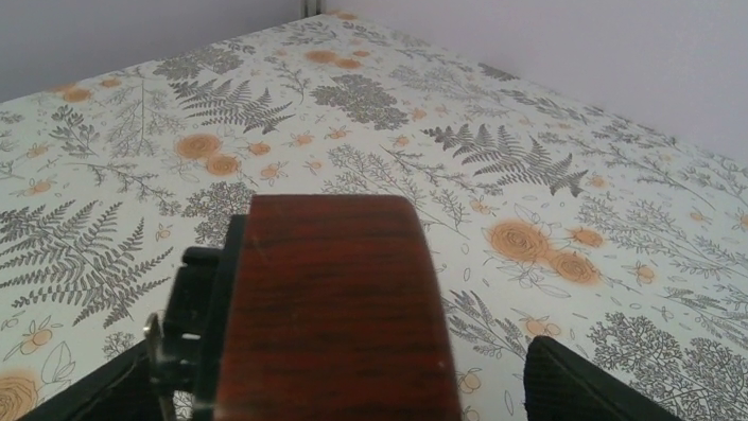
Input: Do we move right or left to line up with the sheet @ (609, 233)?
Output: Right
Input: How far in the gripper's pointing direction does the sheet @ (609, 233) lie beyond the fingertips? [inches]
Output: About 9.6in
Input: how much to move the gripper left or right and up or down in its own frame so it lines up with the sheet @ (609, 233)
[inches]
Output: 7.9in right; 3.9in down
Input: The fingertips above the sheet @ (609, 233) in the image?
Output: No
